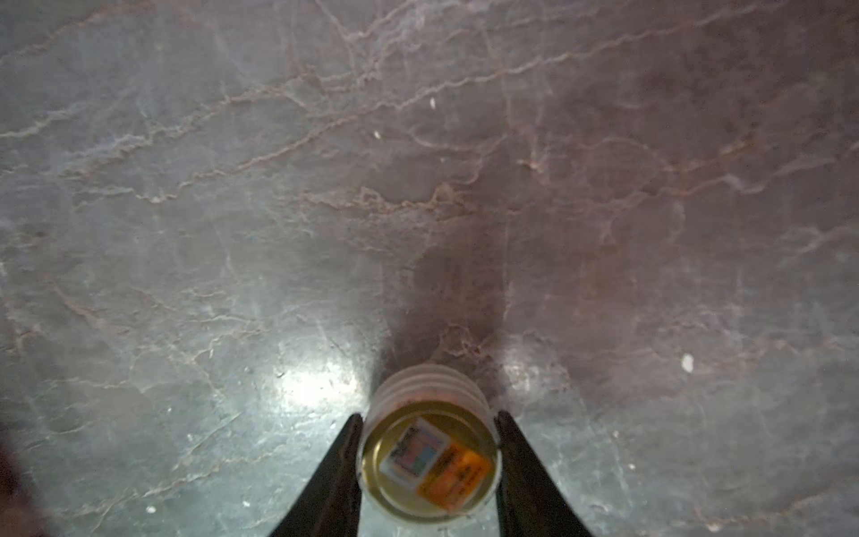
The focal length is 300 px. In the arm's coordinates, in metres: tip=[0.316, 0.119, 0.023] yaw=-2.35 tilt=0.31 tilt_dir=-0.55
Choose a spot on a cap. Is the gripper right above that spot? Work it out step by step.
Cap: pixel (431, 462)
Where the gripper would land: (421, 433)
Error right in the picture ≈ 0.004 m
Error up in the picture ≈ 0.004 m
Picture right, in the arm's axes = (cos(yaw), sin(yaw)) = (cos(-2.35), sin(-2.35)) = (-0.703, -0.711)
Picture up, in the arm's axes = (-sin(yaw), cos(yaw)) = (0.711, -0.703)
Move = error right × picture right + error up × picture up = 0.004 × (-0.703, -0.711) + 0.004 × (0.711, -0.703) = (0.000, -0.006) m
New position = tip + move = (0.316, 0.119) + (0.000, -0.006) = (0.316, 0.113) m
Distance to move = √(0.000² + (-0.006)²) = 0.006 m
Lined up (within 0.02 m)? 0.006 < 0.02, so yes
